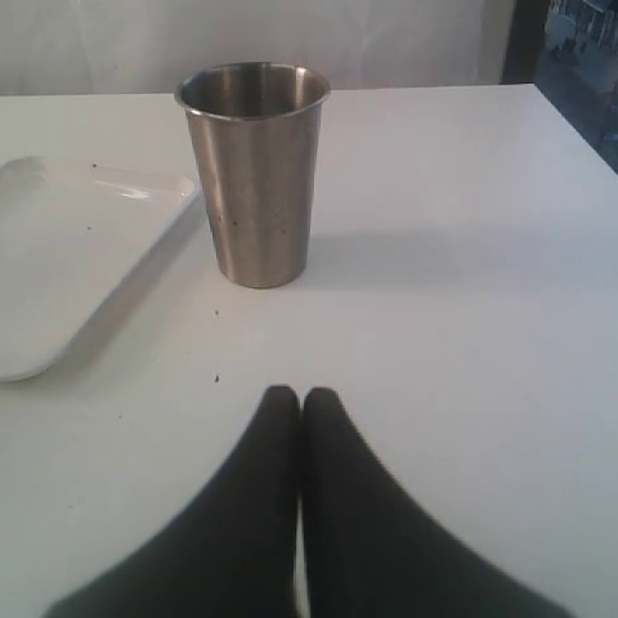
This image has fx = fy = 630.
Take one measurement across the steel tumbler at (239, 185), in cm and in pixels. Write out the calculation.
Physical size ≈ 13.5 cm
Endpoints: (227, 276), (257, 62)
Apparent size = √((257 − 227)² + (276 − 62)²) = 216 px
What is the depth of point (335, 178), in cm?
54.6
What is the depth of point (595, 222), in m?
0.481
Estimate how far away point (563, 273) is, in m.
0.427
